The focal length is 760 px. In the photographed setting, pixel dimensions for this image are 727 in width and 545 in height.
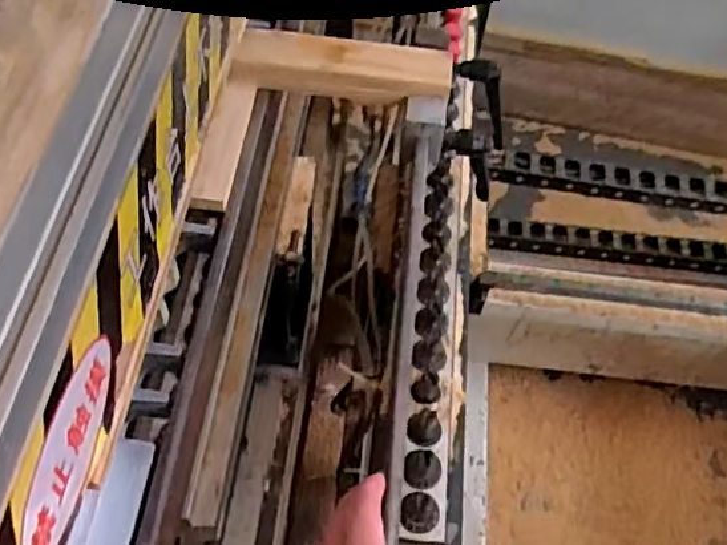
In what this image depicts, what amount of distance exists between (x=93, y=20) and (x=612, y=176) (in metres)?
1.172

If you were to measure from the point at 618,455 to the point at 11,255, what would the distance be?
135.2cm

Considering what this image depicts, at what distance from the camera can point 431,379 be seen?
0.600m

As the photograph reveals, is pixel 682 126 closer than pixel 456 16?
No

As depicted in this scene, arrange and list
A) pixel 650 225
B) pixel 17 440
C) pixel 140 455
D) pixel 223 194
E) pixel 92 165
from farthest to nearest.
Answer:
pixel 650 225
pixel 223 194
pixel 140 455
pixel 92 165
pixel 17 440

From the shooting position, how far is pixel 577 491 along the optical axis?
4.538 ft

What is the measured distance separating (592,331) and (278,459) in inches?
24.62

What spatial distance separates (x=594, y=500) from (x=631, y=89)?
919 mm

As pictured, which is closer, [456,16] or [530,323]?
[456,16]

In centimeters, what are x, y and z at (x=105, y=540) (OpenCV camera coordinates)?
(-14.1, 14.6, 41.6)

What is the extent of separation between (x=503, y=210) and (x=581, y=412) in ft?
1.617

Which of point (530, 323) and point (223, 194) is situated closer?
point (223, 194)

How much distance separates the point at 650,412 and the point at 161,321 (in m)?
1.202

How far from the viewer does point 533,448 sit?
1420 mm

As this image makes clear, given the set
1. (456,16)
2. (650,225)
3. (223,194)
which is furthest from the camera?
(650,225)

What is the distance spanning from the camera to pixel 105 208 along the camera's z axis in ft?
1.075

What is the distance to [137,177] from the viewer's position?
362mm

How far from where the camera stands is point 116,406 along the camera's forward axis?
1.202ft

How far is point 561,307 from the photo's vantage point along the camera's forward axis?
125.3 centimetres

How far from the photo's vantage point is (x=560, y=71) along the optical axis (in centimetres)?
172.0

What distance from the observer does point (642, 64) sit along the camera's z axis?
65.50 inches

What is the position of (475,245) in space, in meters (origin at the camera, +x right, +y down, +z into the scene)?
(0.111, -0.027, 0.749)

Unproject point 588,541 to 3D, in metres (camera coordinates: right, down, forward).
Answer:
(0.398, 0.477, 1.336)
